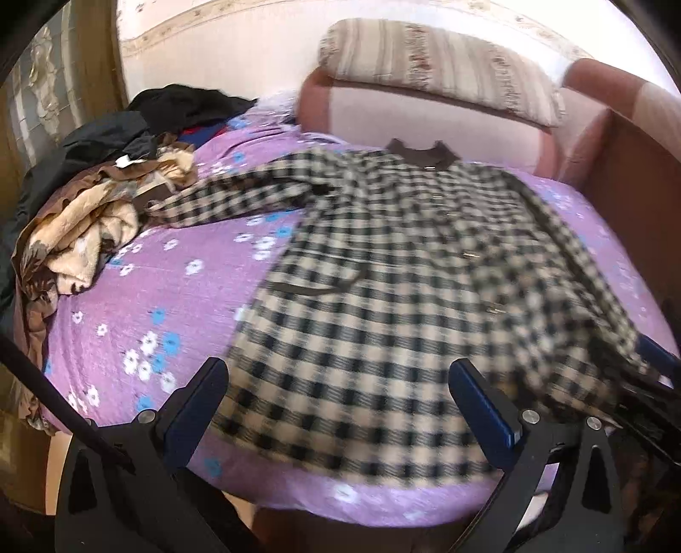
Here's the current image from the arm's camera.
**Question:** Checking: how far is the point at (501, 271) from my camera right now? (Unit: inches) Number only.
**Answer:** 10.6

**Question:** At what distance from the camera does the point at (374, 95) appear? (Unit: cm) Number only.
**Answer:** 54.5

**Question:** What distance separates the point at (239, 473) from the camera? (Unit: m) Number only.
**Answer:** 0.160

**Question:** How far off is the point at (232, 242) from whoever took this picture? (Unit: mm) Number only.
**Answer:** 333

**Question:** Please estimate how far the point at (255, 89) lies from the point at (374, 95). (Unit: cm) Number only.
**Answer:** 50.3

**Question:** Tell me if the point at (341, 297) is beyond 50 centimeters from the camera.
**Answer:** no

